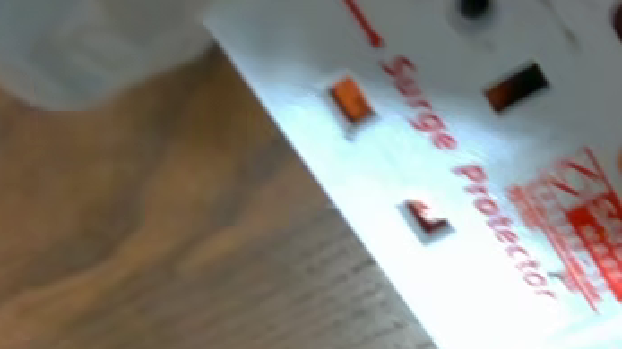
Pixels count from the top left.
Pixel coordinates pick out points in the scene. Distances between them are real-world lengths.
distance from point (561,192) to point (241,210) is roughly 0.074 m
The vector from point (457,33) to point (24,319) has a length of 0.153 m.
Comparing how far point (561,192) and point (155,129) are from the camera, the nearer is point (561,192).
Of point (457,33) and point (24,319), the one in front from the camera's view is point (457,33).
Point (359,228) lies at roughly 0.098 m from the camera.
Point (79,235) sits 0.154 m from the camera.
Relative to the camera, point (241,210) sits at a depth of 0.135 m.
